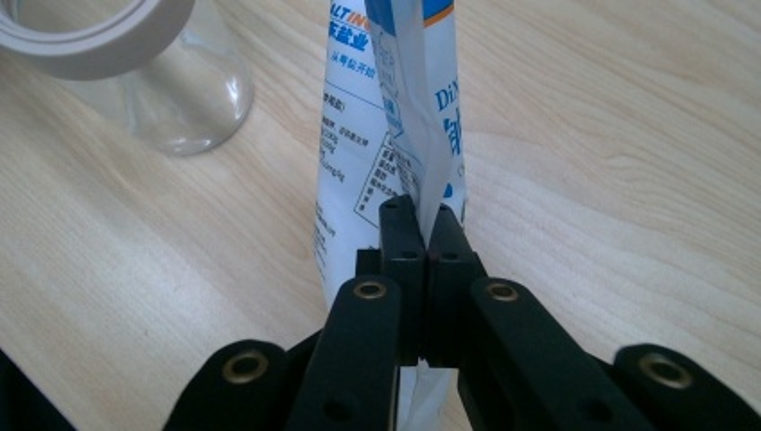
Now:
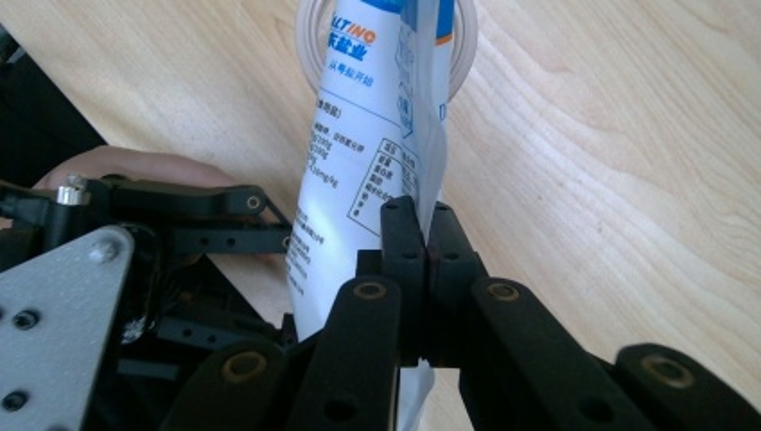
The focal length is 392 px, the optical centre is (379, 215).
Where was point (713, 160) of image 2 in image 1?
[574, 103]
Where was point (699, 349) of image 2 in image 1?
[643, 330]
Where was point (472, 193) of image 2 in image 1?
[304, 186]
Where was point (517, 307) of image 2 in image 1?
on the gripper
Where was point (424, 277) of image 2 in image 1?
on the gripper
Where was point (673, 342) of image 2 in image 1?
[607, 326]
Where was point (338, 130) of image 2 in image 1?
moved
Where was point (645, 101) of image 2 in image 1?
[479, 58]
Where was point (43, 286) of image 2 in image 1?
out of view
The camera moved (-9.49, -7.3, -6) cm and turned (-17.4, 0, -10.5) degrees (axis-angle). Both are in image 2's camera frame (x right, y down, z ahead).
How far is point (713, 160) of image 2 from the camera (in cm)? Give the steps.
Match in image 1: (574, 103)
Lens distortion: small
Corrected for the turn = (574, 103) rotated by (17.4, 0, 10.5) degrees = (631, 4)
Disparity in y = 4 - 160 = -156 px
Pixels from centre = 4 - 215 = -211 px
Depth = (focal length × move down - pixels from centre × move ahead) / disparity = (392 × (-7.3) - (-211) × (-6)) / (-156) = (-2861.6 - 1266) / (-156) = -4127.6 / (-156) = 26.5 cm
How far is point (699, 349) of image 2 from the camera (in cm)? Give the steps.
Match in image 1: (643, 330)
Lens distortion: small
Corrected for the turn = (643, 330) rotated by (17.4, 0, 10.5) degrees = (615, 251)
Disparity in y = 251 - 349 = -98 px
Pixels from centre = 251 - 215 = 36 px
Depth = (focal length × move down - pixels from centre × move ahead) / disparity = (392 × (-7.3) - 36 × (-6)) / (-98) = (-2861.6 - (-216)) / (-98) = -2645.6 / (-98) = 27.0 cm
